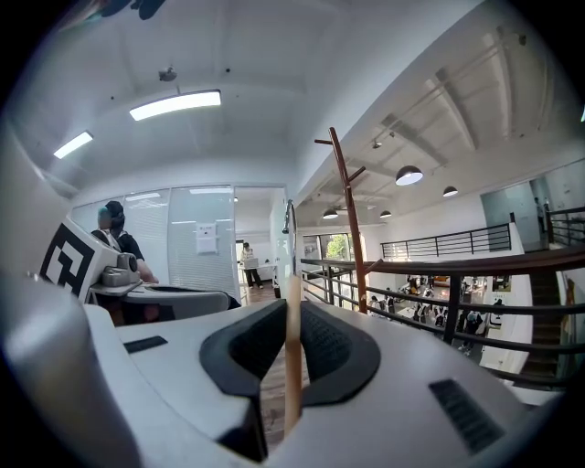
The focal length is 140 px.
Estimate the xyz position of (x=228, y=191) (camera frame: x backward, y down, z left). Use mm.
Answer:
(-2195, -708, 1151)

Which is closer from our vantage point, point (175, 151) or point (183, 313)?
point (183, 313)

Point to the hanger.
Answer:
[293,357]

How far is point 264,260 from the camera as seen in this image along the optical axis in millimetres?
4279

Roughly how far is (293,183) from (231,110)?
1.779 m

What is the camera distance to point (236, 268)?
210.0cm

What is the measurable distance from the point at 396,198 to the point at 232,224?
623.5 cm

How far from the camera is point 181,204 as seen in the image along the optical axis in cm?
191.8

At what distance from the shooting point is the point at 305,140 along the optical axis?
2.059 meters

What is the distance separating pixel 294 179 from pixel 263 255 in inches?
104.40

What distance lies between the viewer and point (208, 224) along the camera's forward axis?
80.39 inches

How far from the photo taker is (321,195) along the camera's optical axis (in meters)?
5.332

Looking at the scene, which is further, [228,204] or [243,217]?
[243,217]

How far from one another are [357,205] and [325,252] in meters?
2.564

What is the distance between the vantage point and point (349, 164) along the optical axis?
3.722 meters

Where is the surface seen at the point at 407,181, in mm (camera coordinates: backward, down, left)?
(-2034, -940, -2073)

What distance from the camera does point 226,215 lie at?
7.047ft

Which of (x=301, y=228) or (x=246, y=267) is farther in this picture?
(x=301, y=228)
